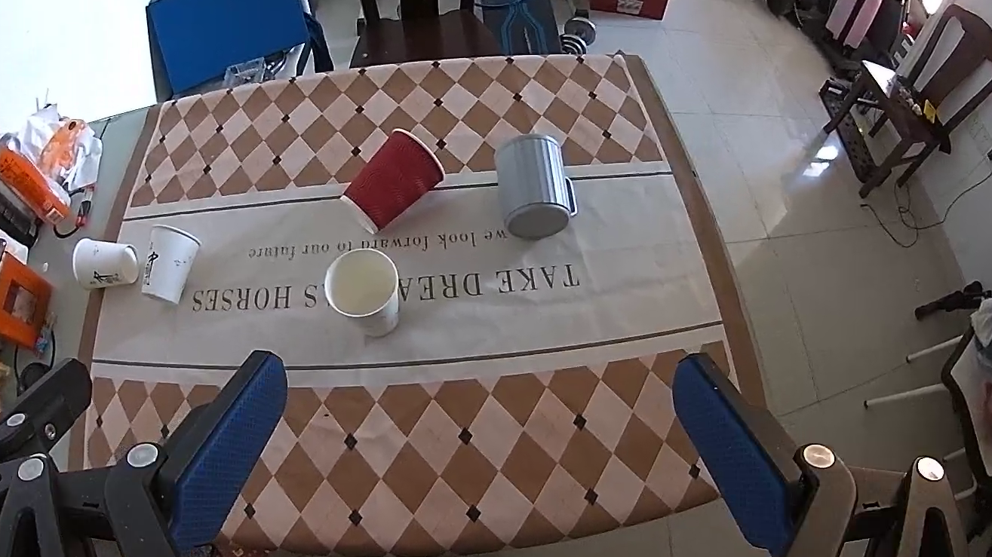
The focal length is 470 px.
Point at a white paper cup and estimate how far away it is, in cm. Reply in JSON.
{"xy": [365, 291], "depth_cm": 47.0}
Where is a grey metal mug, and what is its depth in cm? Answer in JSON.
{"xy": [534, 187], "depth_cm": 53.5}
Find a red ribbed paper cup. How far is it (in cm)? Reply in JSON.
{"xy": [394, 188], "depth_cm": 55.2}
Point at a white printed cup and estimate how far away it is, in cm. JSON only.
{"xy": [169, 263], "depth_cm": 49.9}
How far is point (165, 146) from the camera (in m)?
0.67
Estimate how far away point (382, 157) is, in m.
0.56
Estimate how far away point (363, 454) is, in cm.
44.6
